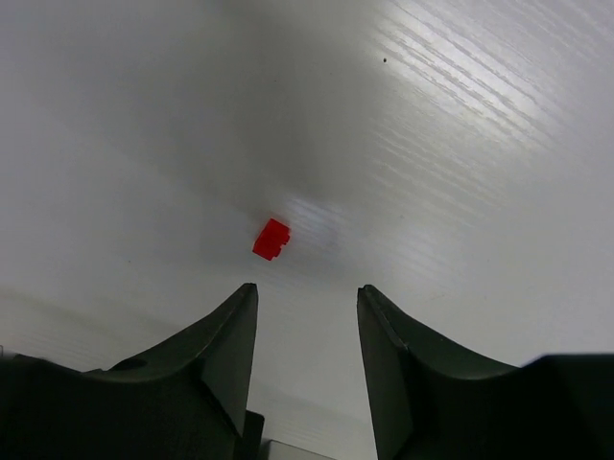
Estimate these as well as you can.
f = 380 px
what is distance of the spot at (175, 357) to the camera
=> ~0.076m.
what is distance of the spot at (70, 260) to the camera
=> ~0.186m.
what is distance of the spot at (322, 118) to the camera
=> ~0.144m.
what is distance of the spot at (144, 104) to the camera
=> ~0.145m.
